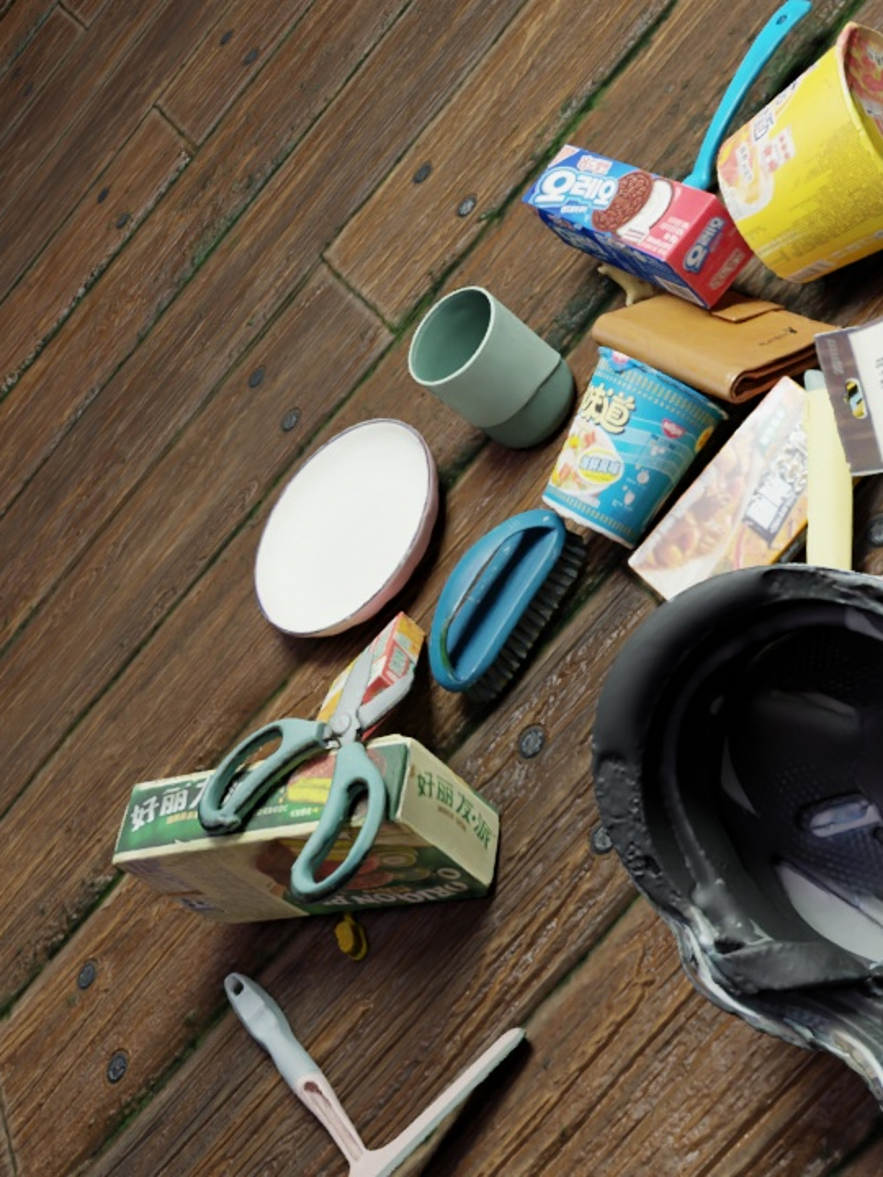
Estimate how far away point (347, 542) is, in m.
1.177
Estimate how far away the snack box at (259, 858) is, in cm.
99.4
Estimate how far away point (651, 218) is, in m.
1.024
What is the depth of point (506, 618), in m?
1.001
